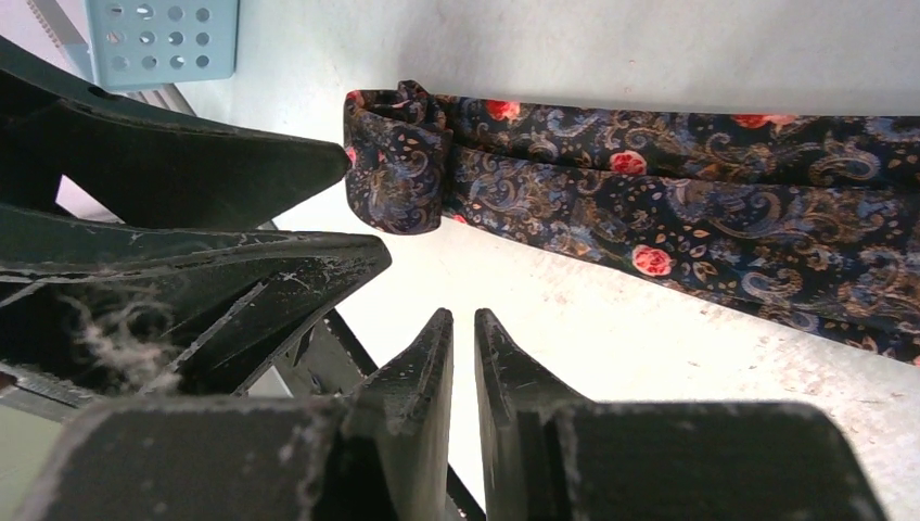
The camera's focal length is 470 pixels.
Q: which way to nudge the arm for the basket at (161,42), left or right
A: left
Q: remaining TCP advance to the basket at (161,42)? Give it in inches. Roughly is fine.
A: 8
